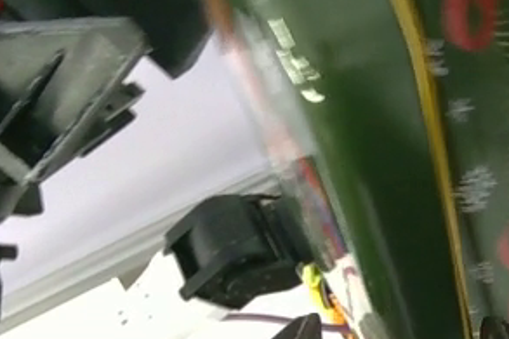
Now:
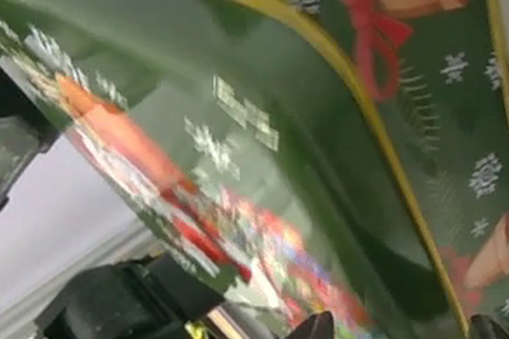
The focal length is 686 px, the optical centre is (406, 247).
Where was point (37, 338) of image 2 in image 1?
[165, 250]
